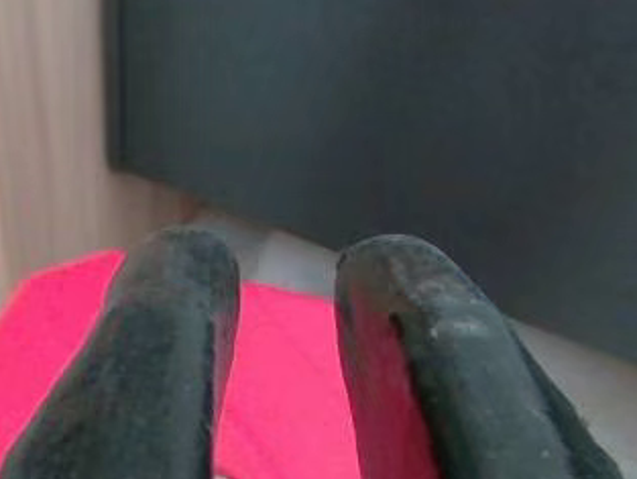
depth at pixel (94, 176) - 0.80 meters
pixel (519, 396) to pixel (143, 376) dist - 0.03 meters
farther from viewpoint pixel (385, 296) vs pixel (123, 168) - pixel (123, 168)
